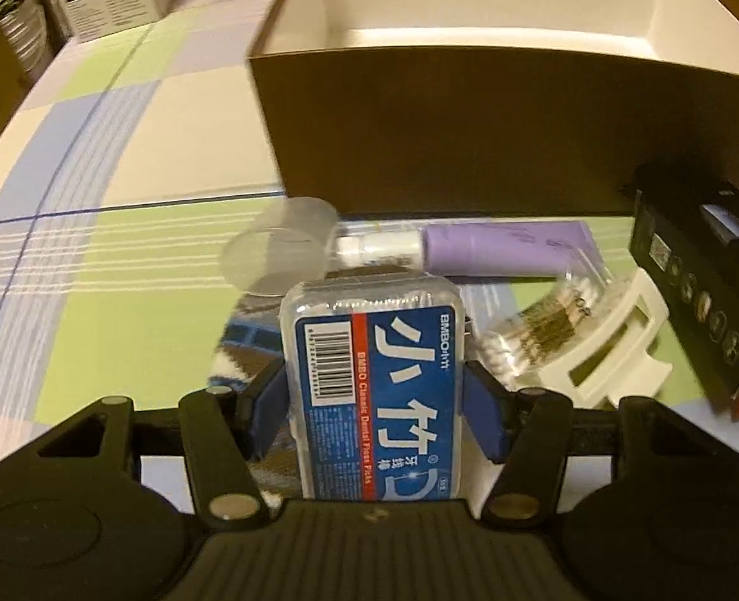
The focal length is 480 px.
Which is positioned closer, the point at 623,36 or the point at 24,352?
the point at 24,352

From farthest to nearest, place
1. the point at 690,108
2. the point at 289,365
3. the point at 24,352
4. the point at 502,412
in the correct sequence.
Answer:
the point at 24,352 > the point at 690,108 > the point at 289,365 > the point at 502,412

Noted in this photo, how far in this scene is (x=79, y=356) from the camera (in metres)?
0.261

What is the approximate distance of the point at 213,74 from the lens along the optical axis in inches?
15.86

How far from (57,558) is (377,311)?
0.102m

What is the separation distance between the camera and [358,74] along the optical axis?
0.674 feet

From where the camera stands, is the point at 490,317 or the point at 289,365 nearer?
the point at 289,365

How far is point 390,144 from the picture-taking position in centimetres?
24.3

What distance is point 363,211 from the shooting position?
0.293 m

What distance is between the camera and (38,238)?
31.6cm

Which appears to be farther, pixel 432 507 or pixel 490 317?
pixel 490 317

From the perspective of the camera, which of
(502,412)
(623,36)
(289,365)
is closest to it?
(502,412)

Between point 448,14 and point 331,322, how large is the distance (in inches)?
15.36

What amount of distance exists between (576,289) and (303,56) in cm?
17.8

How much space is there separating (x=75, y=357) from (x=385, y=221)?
219 mm

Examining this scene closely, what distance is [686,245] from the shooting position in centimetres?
20.6

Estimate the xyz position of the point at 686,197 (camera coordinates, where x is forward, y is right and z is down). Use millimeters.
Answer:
(229, 185, -56)

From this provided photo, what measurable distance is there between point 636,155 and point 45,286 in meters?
0.403

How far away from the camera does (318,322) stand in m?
0.132

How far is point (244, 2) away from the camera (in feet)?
1.587

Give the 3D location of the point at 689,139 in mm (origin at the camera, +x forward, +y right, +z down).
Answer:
(219, 186, -89)

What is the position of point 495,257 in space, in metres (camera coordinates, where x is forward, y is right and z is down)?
(0.254, 0.069, -0.023)

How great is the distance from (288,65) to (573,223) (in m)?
0.194
